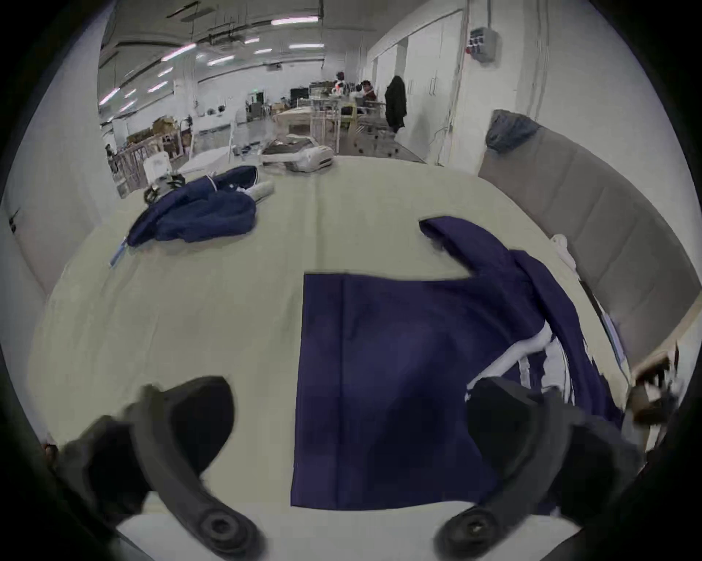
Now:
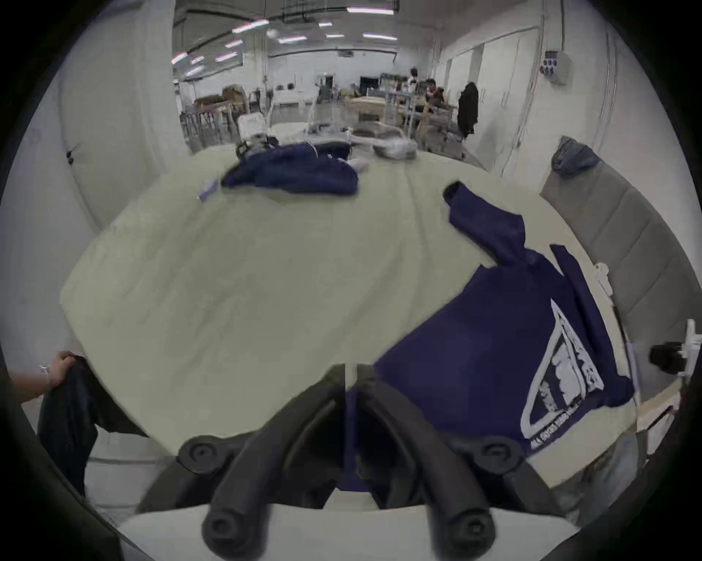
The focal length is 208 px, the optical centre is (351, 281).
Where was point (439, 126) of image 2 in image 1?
[369, 125]
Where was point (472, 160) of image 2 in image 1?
[405, 153]
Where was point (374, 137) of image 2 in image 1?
[286, 152]
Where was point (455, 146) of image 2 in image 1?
[387, 142]
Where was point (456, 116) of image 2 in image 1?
[384, 112]
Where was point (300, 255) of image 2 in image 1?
[191, 324]
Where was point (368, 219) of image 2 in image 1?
[264, 258]
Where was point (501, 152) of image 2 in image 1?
[434, 140]
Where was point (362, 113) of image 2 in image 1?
[293, 125]
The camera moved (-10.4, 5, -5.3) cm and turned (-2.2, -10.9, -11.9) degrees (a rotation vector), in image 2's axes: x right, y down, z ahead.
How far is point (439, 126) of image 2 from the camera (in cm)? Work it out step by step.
Match in image 1: (369, 125)
Lens distortion: too large to triangulate
Depth by eye ≈ 217.6 cm
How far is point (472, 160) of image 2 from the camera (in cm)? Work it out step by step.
Match in image 1: (405, 153)
Lens distortion: too large to triangulate
Depth by eye ≈ 247.1 cm
